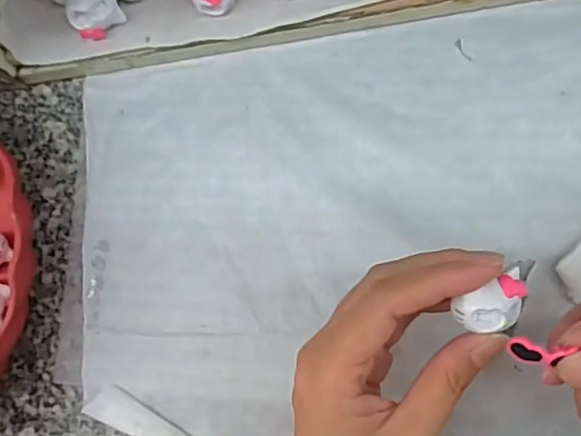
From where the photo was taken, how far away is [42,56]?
0.32 metres

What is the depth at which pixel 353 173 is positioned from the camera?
0.958ft

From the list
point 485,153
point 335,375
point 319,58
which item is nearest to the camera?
point 335,375

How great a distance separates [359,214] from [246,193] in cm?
5.9

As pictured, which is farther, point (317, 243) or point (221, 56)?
point (221, 56)

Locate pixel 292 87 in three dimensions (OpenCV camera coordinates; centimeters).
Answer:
(0.2, -6.7, 30.9)

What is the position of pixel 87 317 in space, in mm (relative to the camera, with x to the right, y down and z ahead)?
(-107, 53, 306)

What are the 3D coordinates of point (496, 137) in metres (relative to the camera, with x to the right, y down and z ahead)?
(0.101, -0.039, 0.281)

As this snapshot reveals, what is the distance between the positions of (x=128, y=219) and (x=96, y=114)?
6.1 centimetres

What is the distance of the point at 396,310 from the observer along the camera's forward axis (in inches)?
7.38

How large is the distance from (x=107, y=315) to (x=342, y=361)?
6.34 inches

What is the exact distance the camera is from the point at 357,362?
0.19 meters

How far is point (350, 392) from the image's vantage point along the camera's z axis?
193 mm

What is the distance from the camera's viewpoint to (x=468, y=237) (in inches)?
10.84

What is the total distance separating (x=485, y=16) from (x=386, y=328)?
0.19 metres

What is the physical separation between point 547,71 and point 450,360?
0.16 metres

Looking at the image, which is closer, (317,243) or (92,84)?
(317,243)

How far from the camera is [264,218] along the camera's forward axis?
0.969 feet

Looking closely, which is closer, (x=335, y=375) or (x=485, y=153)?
(x=335, y=375)

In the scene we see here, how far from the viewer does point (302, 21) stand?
0.30 meters

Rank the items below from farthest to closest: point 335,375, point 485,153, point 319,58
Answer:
1. point 319,58
2. point 485,153
3. point 335,375

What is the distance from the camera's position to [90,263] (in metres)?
0.31

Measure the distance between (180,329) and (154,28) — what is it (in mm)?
155
